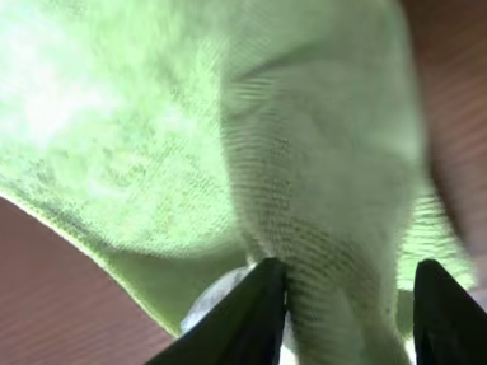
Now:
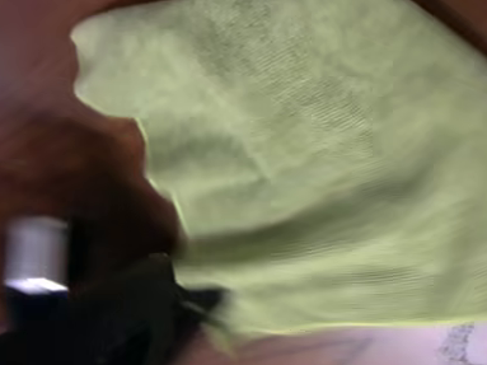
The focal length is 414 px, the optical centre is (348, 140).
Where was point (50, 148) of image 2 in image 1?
out of view
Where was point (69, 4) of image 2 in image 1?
out of view
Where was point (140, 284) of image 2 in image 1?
on the gripper
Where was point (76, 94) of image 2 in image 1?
out of view
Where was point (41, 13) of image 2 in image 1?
out of view
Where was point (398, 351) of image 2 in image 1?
out of view
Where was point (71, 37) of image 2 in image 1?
out of view
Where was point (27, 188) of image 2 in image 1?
out of view
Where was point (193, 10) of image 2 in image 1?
out of view
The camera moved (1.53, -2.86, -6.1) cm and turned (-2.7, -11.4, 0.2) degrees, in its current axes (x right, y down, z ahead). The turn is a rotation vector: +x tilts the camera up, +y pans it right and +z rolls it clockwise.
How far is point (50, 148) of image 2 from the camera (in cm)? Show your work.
In image 1: out of view, so can't triangulate
Depth by eye ≈ 30.4 cm
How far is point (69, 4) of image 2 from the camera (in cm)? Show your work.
In image 1: out of view, so can't triangulate
Depth by eye ≈ 27.9 cm
